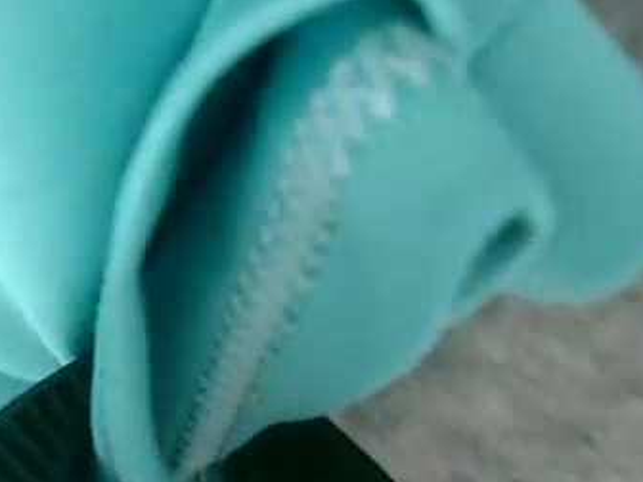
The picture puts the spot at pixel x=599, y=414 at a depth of 5 in.
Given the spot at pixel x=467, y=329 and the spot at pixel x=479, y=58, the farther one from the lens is the spot at pixel x=467, y=329.
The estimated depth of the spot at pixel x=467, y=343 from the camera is 5 in.
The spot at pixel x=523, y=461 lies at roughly 6 in from the camera.
